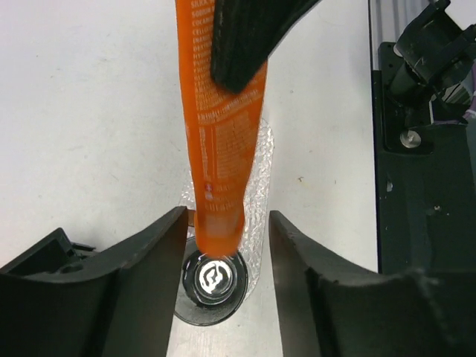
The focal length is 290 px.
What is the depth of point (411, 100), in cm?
42.7
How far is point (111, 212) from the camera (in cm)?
41.4
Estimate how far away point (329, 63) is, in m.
0.484
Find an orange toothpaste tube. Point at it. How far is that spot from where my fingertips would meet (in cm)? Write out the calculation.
Where the fingertips would meet: pixel (226, 215), depth ≈ 14.9 cm
Orange toothpaste tube: pixel (222, 118), depth ≈ 9.7 cm
Ahead = object depth - fingertip depth = 9.7 - 14.9 = -5.2 cm
Right of the fingertips ≈ 0.0 cm
Down from the fingertips ≈ -3.8 cm
Straight-line distance = √(ahead² + right² + down²) = √((-5.2)² + 0.0² + (-3.8)²) = 6.4 cm
